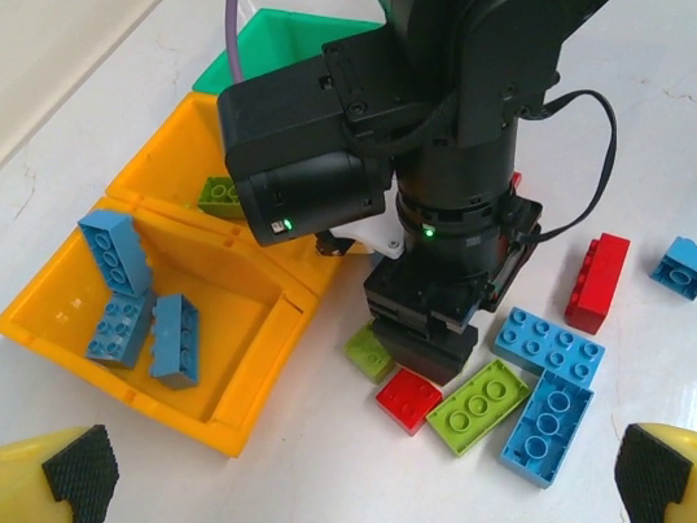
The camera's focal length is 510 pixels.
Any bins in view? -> yes
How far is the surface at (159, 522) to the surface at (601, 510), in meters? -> 0.275 m
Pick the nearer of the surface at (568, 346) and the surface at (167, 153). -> the surface at (568, 346)
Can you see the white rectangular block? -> no
